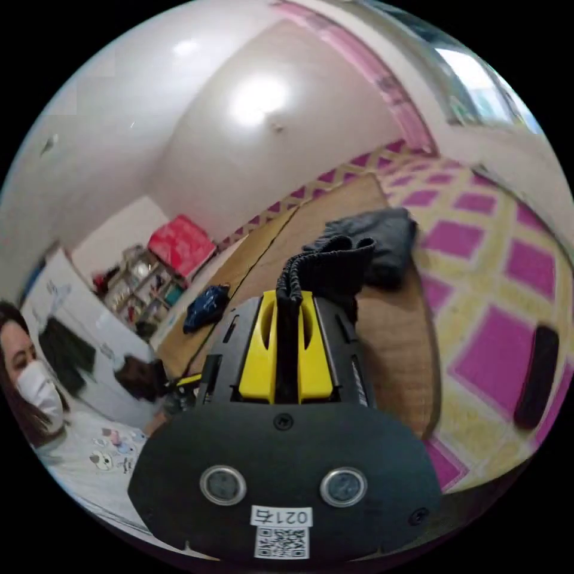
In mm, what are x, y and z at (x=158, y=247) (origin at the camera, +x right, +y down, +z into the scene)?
(-2268, -747, 2372)

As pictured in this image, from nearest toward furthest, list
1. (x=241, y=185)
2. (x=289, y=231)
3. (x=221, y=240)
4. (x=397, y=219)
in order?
(x=397, y=219) → (x=289, y=231) → (x=241, y=185) → (x=221, y=240)

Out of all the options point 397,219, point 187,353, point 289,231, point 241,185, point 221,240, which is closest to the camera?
point 397,219

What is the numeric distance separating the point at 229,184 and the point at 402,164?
212.8cm

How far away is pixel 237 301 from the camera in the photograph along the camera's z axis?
910 mm

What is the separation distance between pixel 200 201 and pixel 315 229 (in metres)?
2.406

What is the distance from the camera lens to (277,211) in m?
2.163

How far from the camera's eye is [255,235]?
206.8 centimetres

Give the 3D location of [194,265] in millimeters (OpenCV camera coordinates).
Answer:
(-1705, -450, 2737)

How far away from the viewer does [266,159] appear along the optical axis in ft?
5.405

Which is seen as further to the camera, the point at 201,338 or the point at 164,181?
the point at 164,181

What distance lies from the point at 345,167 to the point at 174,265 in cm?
290.7

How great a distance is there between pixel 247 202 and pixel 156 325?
2.348 meters

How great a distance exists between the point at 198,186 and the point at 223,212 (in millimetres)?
611

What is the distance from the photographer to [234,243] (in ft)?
9.205

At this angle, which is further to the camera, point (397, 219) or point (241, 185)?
point (241, 185)

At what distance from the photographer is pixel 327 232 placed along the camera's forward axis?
2.109 feet

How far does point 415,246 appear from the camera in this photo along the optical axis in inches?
17.46

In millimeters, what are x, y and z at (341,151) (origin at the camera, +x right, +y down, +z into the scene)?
(544, -1443, 1357)

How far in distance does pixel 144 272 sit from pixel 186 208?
1394 millimetres

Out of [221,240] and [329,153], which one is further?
[221,240]

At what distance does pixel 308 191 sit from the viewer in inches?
71.21

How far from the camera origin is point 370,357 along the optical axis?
313 mm
